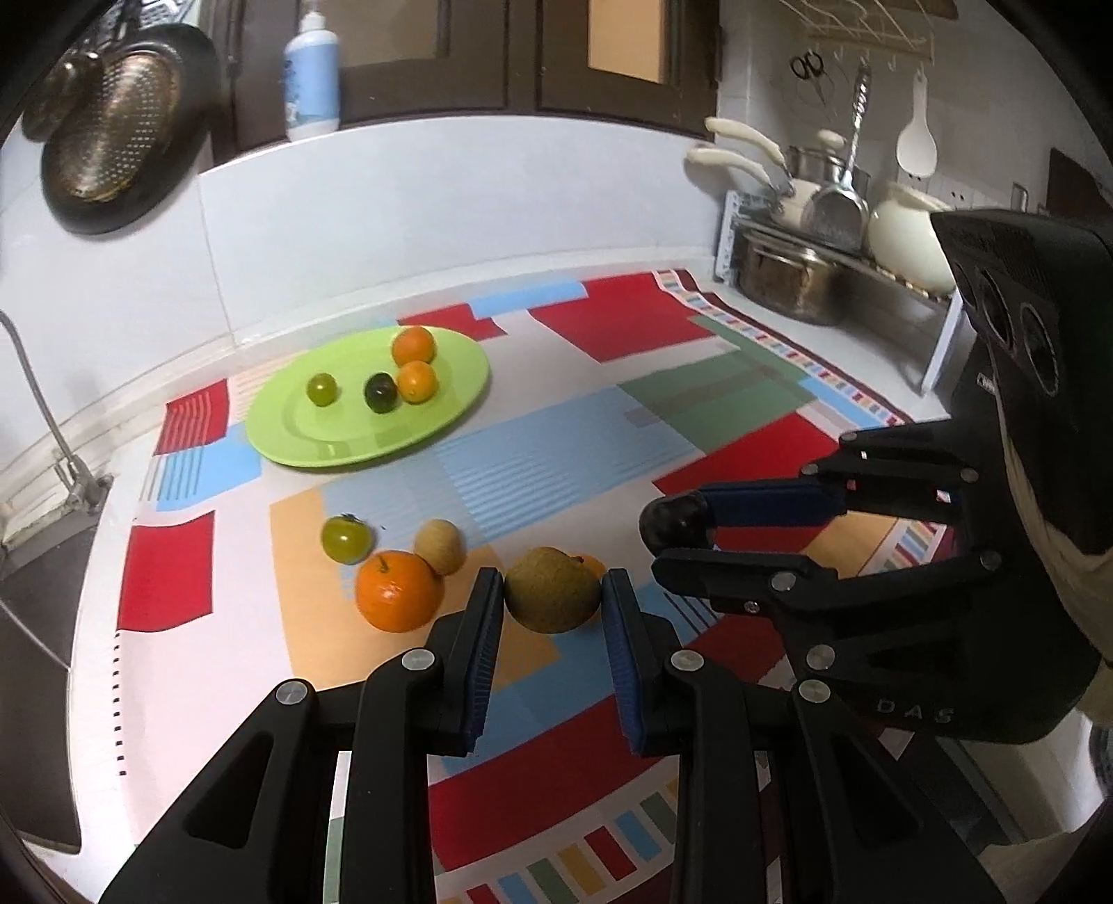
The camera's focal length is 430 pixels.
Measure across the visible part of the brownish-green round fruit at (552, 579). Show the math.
Real span ≈ 2.5 cm
Endpoints: (544, 634), (558, 548)
Span in pixels = √((558 − 544)² + (634 − 548)²) = 87 px
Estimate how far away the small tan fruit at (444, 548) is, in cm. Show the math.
Real span ≈ 2.9 cm
Endpoints: (421, 526), (462, 565)
Span in pixels = √((462 − 421)² + (565 − 526)²) = 57 px
Depth = focal length × real span / span in pixels = 430 × 2.9 / 57 = 21.9 cm
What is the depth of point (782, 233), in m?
0.48
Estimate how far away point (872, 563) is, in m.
0.22
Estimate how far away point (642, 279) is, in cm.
55.2
